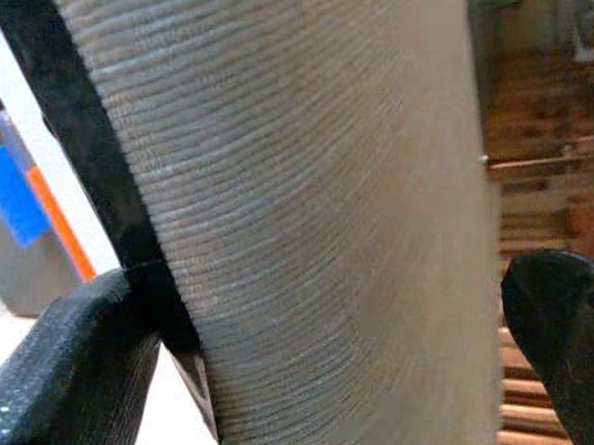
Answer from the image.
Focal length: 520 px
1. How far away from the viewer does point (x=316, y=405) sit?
approx. 3.5 inches
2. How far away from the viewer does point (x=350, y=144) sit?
approx. 3.2 inches
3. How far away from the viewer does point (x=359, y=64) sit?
approx. 3.2 inches
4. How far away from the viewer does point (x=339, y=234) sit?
approx. 3.2 inches
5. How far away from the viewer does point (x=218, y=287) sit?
approx. 2.9 inches
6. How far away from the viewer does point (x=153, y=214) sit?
approx. 2.8 inches
